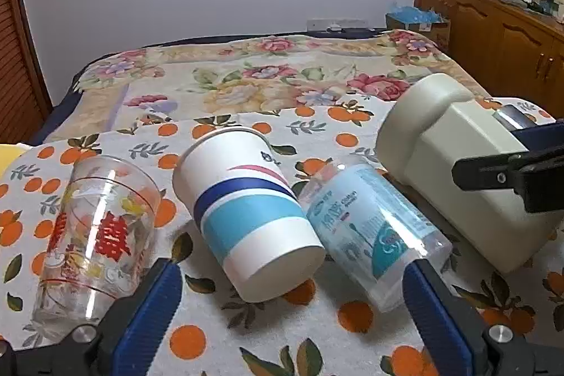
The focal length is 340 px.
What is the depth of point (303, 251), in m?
0.16
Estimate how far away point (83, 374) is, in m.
0.06
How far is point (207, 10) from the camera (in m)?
1.83
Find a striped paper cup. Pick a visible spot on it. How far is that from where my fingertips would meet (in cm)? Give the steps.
Where the fingertips would meet: at (293, 261), depth ≈ 13.1 cm
Striped paper cup: at (245, 210), depth ≈ 16.9 cm
Ahead = object depth − fingertip depth = 16.9 − 13.1 = 3.8 cm
Right of the fingertips ≈ -2.4 cm
Down from the fingertips ≈ -1.6 cm
Straight-line distance = √(ahead² + right² + down²) = √(3.8² + (-2.4)² + (-1.6)²) = 4.8 cm
